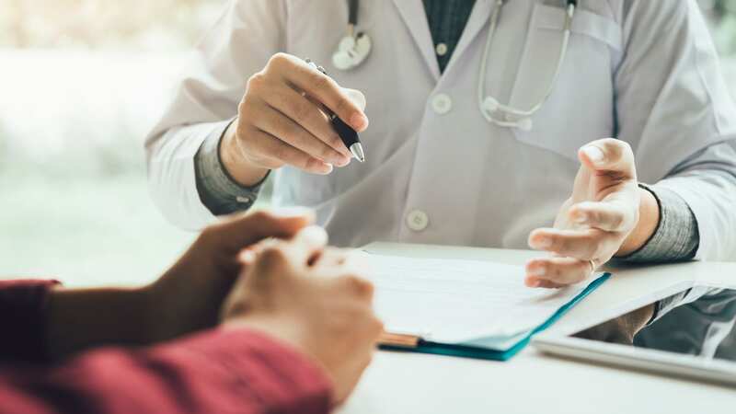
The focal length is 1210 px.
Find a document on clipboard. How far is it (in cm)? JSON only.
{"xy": [465, 305], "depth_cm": 121.7}
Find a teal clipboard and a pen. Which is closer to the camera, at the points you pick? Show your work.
Teal clipboard: pixel (497, 352), depth ≈ 109.7 cm
Pen: pixel (342, 126), depth ≈ 140.8 cm
Depths: 109.7 < 140.8
Closer to the camera: teal clipboard
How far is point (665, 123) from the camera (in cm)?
165.0
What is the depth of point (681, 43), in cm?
168.4
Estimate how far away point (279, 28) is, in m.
1.825
